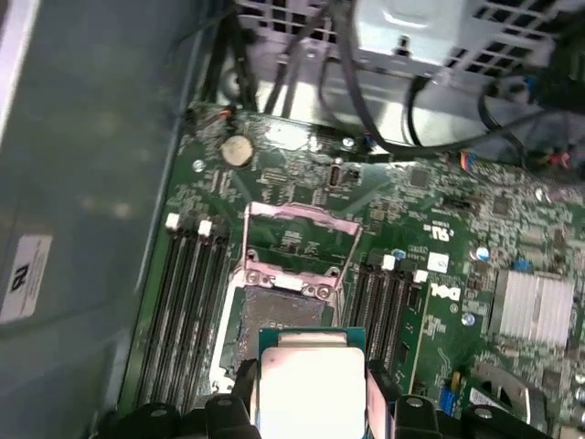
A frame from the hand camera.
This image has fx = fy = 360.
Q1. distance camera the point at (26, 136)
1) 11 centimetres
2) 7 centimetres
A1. 1

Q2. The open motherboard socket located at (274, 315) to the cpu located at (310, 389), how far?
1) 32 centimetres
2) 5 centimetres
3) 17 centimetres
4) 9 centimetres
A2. 4

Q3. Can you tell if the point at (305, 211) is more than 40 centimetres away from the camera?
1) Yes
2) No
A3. 2

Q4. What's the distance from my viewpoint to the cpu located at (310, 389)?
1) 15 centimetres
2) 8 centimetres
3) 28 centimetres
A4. 1

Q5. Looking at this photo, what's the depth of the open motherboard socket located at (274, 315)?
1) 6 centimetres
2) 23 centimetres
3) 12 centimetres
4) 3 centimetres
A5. 2

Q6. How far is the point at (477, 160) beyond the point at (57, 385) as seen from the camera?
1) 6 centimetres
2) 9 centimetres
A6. 2

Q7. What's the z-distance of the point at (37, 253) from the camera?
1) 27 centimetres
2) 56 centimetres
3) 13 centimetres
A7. 3

